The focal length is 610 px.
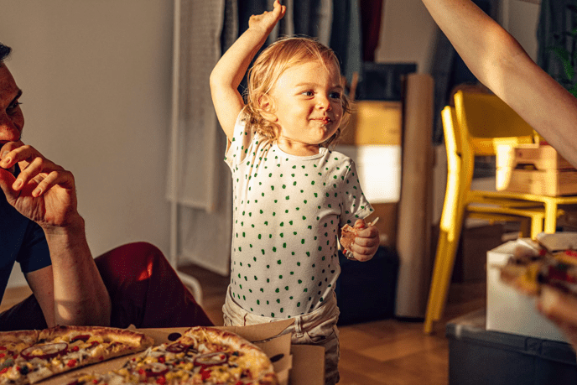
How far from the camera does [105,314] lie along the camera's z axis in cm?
130

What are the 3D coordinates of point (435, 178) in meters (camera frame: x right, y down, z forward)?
(0.99, -0.10, 4.14)

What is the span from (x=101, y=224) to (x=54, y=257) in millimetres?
2224

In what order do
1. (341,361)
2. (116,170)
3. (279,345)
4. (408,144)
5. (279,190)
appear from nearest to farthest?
1. (279,345)
2. (279,190)
3. (341,361)
4. (408,144)
5. (116,170)

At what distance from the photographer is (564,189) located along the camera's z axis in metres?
2.24

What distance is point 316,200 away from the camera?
1.26 meters

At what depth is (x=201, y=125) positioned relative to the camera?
9.60ft

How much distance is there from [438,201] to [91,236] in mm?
2335

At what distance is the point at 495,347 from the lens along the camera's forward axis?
6.35ft

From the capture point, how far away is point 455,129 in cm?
256

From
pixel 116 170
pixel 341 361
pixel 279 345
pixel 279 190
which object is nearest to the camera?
pixel 279 345

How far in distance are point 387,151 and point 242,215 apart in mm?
1618

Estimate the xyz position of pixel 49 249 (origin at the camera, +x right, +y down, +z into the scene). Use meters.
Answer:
(-0.50, 0.12, 1.30)

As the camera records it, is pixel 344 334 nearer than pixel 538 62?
Yes

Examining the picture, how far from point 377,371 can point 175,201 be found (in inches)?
50.8

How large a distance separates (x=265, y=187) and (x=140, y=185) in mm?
2321

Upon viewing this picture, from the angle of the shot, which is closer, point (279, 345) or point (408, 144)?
point (279, 345)

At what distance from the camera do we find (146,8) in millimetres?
3353

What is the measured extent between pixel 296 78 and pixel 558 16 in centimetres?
288

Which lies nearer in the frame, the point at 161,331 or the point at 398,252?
the point at 161,331

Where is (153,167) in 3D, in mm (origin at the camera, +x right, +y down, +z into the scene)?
(-769, -143, 3500)

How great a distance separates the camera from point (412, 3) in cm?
449

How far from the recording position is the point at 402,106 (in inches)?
110
